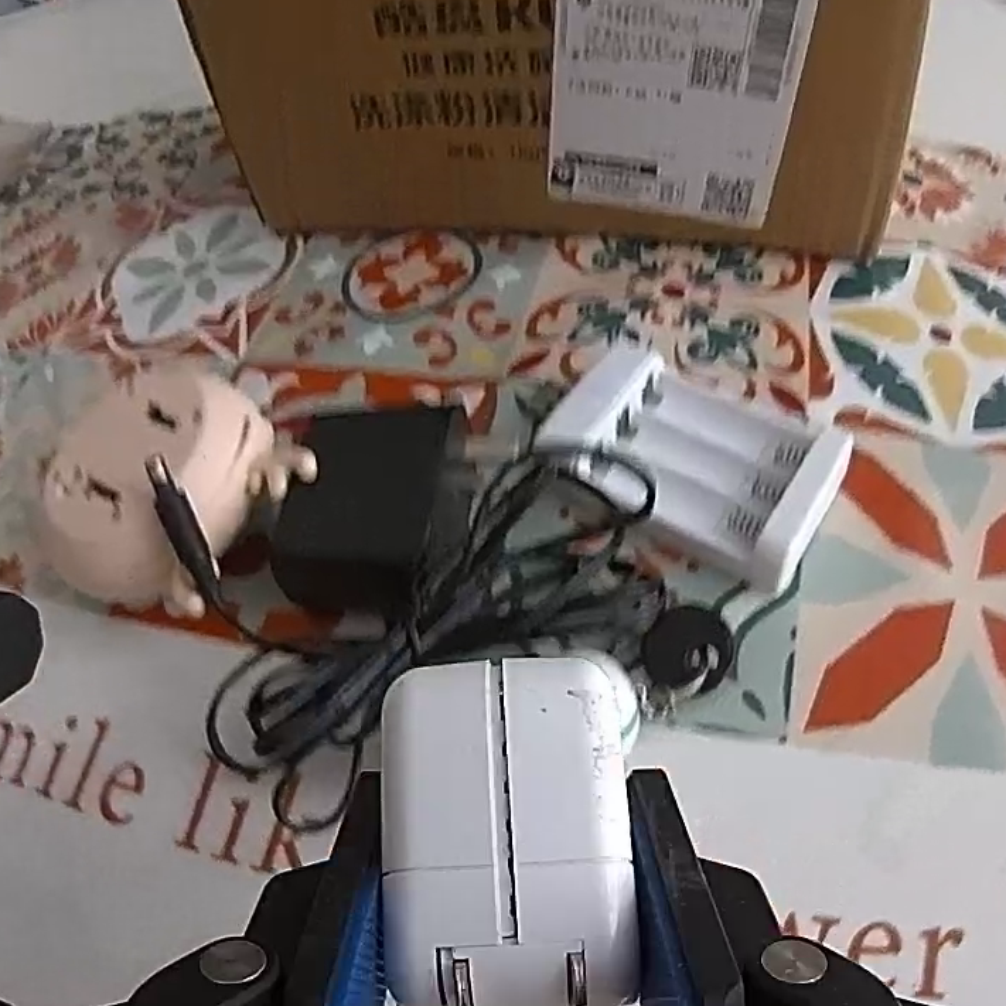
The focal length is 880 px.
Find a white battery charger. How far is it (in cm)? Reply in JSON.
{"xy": [709, 464], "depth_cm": 22.8}
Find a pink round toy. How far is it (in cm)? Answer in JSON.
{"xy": [133, 495], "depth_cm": 20.5}
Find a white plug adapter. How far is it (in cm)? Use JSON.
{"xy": [510, 831], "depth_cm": 9.3}
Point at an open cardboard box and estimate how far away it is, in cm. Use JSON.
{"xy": [566, 38], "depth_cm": 22.4}
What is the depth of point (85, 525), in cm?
20.7
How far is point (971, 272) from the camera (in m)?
0.274
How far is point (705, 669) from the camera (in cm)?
19.8
